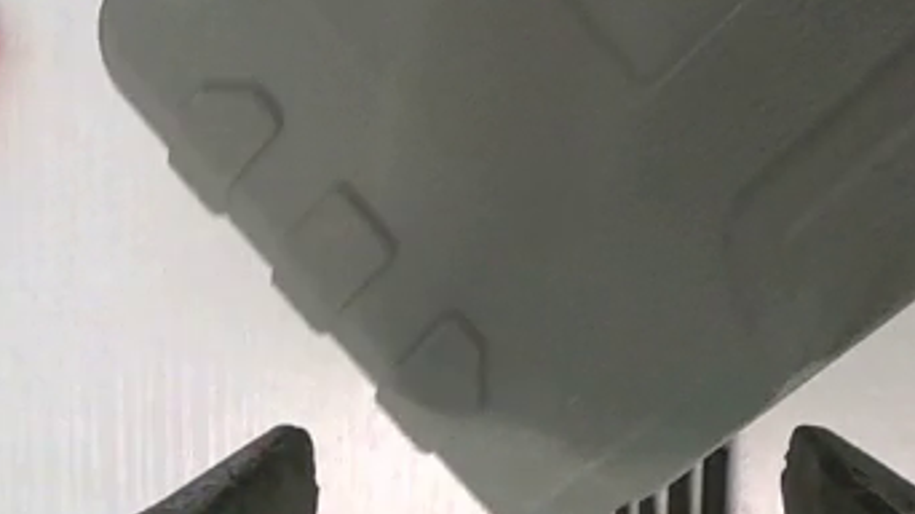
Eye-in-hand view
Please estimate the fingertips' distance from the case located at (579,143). About 4.3 centimeters
